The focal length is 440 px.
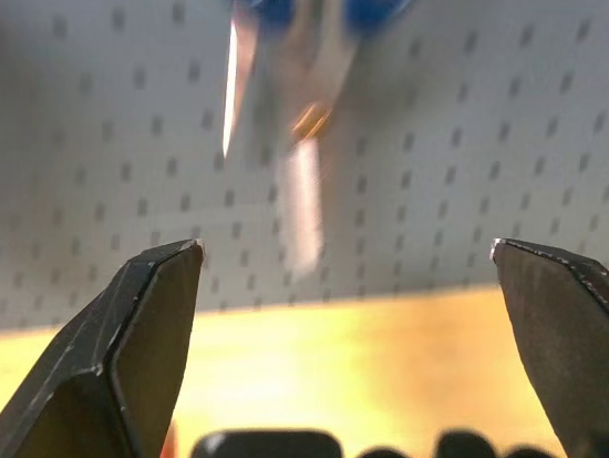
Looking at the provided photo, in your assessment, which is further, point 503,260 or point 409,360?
point 409,360

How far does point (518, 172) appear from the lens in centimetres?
23.4

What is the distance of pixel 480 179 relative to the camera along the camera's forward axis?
23.7cm

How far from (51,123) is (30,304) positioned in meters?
0.161

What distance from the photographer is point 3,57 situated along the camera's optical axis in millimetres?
191

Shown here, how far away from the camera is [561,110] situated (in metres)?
0.208

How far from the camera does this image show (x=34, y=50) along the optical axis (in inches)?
7.44

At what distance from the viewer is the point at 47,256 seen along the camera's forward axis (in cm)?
28.0

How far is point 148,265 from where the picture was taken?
0.262ft

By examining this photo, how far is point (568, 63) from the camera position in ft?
0.630

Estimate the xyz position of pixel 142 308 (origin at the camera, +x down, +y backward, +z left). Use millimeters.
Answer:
(13, -71, 26)

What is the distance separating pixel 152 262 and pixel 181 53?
13.7 centimetres

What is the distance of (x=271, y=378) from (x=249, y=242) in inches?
3.44

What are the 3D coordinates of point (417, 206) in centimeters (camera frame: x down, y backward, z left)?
(-1.3, -25.1, -6.6)

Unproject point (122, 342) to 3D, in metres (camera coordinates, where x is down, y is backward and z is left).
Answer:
(0.017, -0.065, 0.027)

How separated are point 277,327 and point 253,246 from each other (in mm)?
66

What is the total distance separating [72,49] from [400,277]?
0.226 metres

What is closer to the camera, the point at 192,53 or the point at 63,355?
the point at 63,355

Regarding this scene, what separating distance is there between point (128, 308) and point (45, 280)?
0.886 ft

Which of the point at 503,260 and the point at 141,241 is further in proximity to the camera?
the point at 141,241

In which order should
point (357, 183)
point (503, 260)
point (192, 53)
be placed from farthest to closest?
point (357, 183) → point (192, 53) → point (503, 260)

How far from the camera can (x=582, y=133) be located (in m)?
0.218

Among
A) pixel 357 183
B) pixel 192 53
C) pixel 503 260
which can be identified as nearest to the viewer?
pixel 503 260
